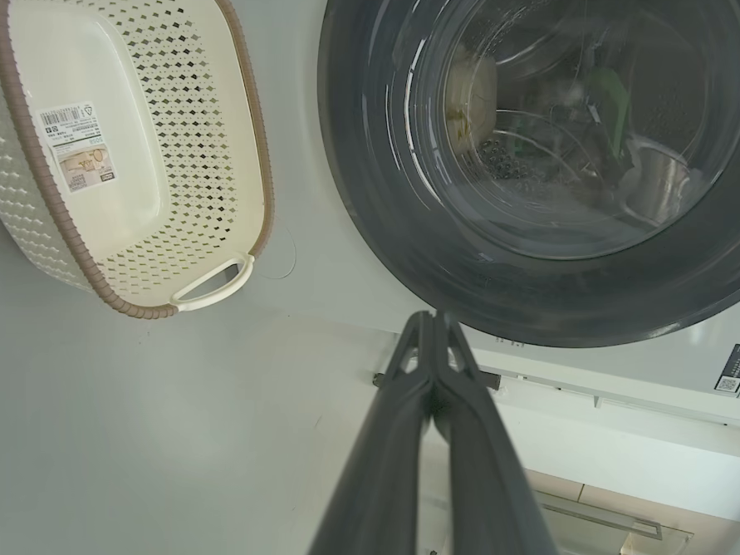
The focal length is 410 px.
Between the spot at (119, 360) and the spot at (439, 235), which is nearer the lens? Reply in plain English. the spot at (439, 235)
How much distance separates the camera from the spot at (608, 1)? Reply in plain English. 12.6 inches.
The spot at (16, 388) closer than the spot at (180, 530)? yes
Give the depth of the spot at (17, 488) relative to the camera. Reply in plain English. 18.1 inches from the camera.
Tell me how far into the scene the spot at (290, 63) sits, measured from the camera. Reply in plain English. It's roughly 17.0 inches from the lens.
